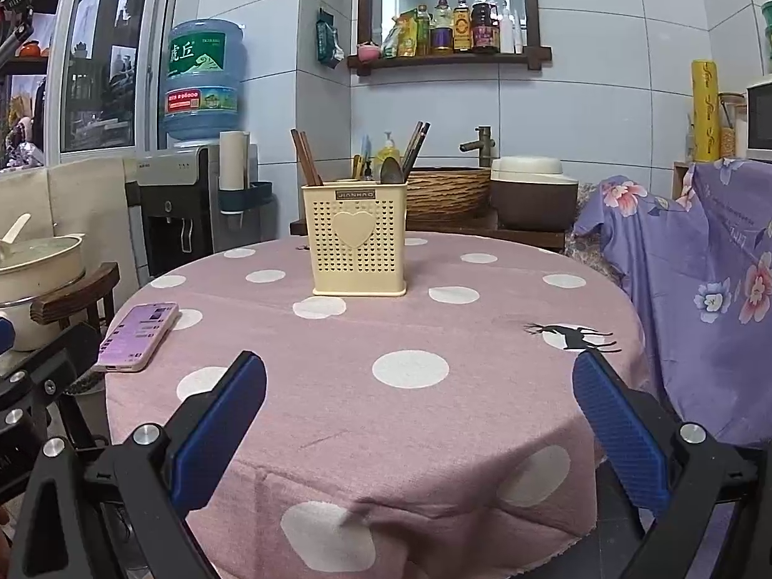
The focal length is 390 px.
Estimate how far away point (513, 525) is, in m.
0.249
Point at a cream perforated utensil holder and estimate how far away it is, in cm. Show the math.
Location: (353, 219)
Endpoints: (308, 238), (403, 238)
Size in pixels = 403 − 308 = 95 px
Real size ≈ 13.1 cm
Depth = focal length × real size ÷ size in pixels = 390 × 13.1 ÷ 95 = 53.8 cm
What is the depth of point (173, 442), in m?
0.063
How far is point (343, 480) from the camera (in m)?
0.209
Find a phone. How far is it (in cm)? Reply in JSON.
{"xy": [131, 343], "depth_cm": 33.1}
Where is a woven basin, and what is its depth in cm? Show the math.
Location: (440, 193)
Endpoints: (448, 167), (448, 218)
Size in pixels = 218 − 167 = 51 px
Real size ≈ 14.3 cm
Depth = focal length × real size ÷ size in pixels = 390 × 14.3 ÷ 51 = 109.4 cm
